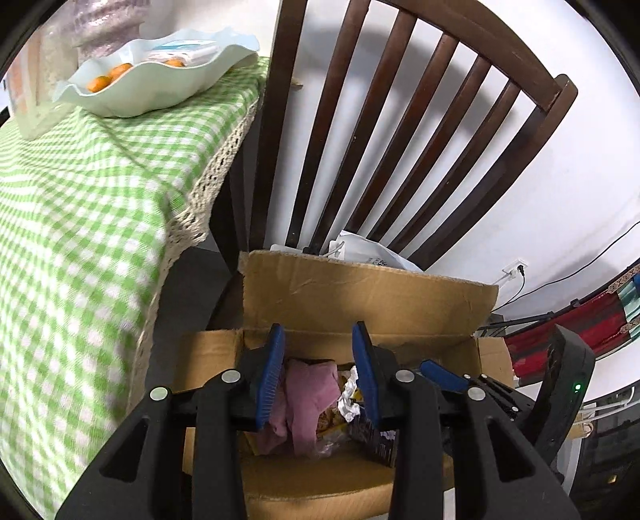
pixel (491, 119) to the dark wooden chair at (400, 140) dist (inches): 5.4
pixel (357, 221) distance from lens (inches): 15.7
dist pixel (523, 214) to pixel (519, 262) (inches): 9.9
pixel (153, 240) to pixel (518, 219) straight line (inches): 30.1
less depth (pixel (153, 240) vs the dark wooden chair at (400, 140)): pixel (153, 240)
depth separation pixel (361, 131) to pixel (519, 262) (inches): 14.7
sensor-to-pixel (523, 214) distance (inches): 18.9
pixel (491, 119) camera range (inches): 8.6
